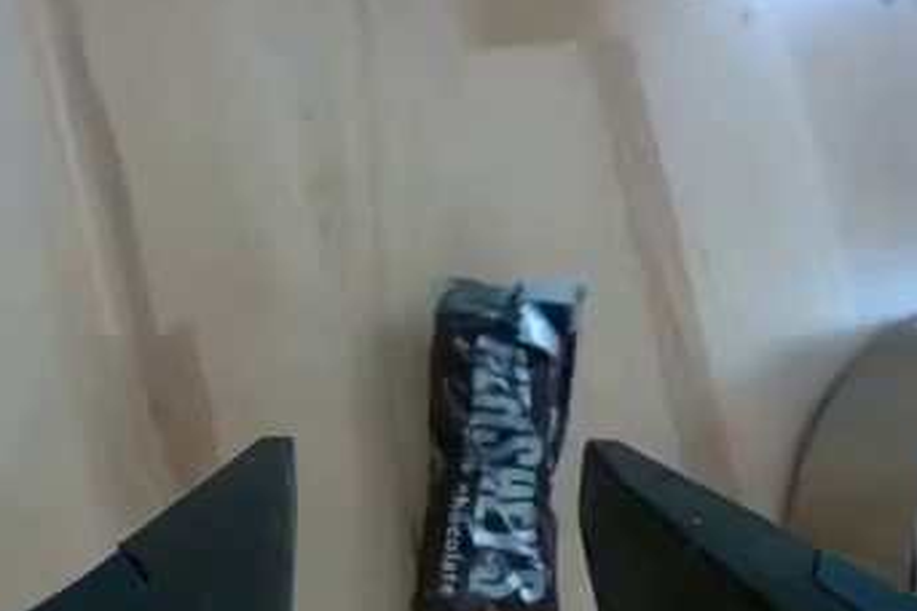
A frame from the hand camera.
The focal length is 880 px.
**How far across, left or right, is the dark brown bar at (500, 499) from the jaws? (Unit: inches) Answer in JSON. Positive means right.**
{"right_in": 0.5}

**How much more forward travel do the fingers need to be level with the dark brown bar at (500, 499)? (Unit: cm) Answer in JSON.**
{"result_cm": 4.3}

